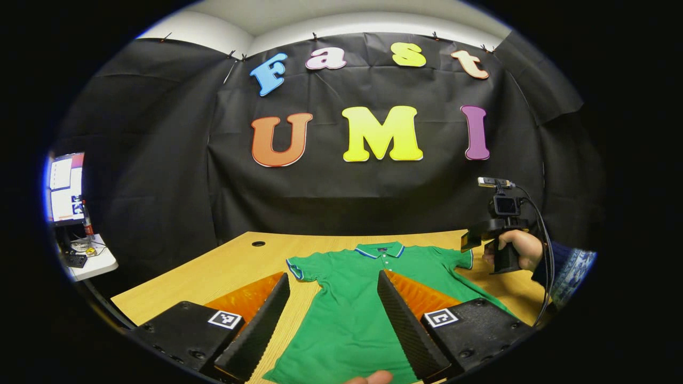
Input: Looking at this photo, is pixel (x=367, y=208) or pixel (x=231, y=296) farther from where the picture was taken?
Output: pixel (x=367, y=208)
Input: Depth reading at pixel (x=296, y=223) in centimetres?
Output: 72.0
Input: Please compute the straight-line distance between pixel (x=367, y=208) and pixel (x=219, y=278). Measure in centimetres.
Output: 59.4
Input: Estimate how far from the lens pixel (x=219, y=278) is. Measure in centimetres.
Output: 31.1
Input: Can you tell how far pixel (x=342, y=172) is from the camera in centimetres?
Output: 67.9
Input: I'd like the distance from the camera to pixel (x=410, y=144). Measure in centimetres.
Output: 62.8
Input: Estimate depth: pixel (x=339, y=89). Measure in centimetres.
Output: 63.4
Input: Measure the straight-line distance from pixel (x=410, y=144) to pixel (x=296, y=223). Measure in centimetres.
Output: 61.5
